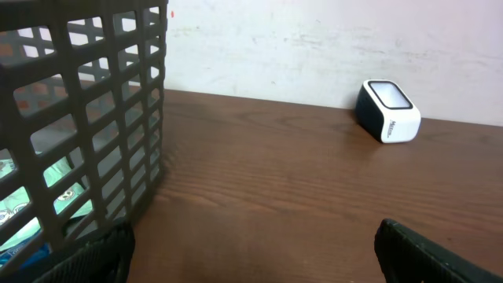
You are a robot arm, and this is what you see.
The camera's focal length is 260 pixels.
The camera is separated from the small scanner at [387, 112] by 47 centimetres.
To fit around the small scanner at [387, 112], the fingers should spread 14 centimetres.
